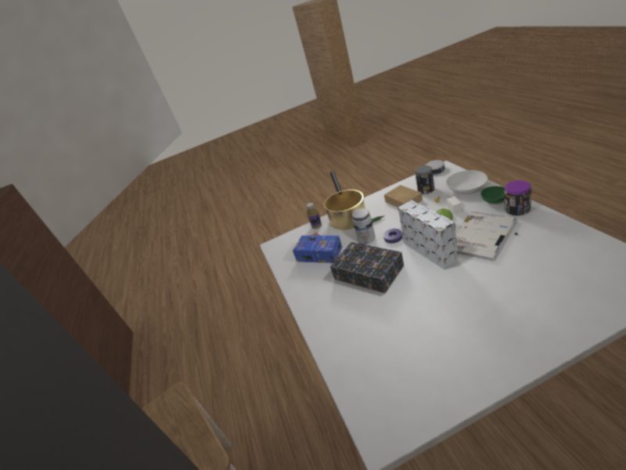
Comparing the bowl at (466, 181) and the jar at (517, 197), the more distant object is the bowl.
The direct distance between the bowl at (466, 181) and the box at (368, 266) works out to 0.68 metres.
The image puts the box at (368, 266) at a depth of 1.27 metres.
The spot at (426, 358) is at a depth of 1.01 metres.
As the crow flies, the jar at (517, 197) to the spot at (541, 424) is 0.84 metres.
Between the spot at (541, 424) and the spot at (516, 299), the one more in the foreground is the spot at (516, 299).
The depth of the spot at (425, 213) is 1.25 metres.
